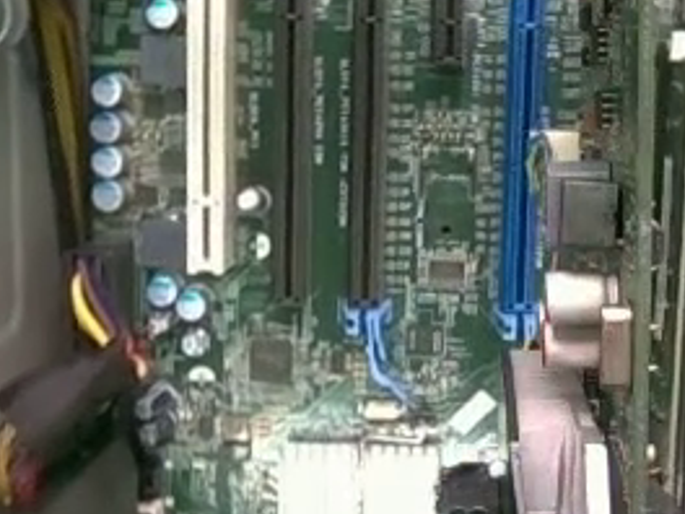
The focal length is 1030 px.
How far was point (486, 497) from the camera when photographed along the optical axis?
0.138 meters

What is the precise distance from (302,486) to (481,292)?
0.073 meters

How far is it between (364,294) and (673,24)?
0.109 meters

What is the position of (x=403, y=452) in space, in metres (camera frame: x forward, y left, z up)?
(0.286, -0.018, -0.054)

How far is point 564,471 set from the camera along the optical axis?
0.122 metres

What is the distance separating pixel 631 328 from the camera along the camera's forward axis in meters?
0.121

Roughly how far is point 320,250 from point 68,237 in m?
0.066

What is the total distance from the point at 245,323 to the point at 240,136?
51 mm

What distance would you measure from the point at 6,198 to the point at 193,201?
0.044 metres

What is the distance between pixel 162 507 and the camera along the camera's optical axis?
301mm

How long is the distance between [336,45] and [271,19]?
0.059ft

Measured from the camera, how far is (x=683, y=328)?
27.1cm

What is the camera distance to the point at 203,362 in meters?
0.290

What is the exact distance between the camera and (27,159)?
0.868 feet

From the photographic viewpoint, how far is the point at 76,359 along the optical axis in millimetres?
236

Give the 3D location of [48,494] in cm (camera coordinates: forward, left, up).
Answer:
(23.1, 6.1, -5.0)

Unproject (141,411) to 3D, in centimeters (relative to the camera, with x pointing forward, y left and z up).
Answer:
(28.5, 5.2, -4.1)

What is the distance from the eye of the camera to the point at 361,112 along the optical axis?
268 millimetres
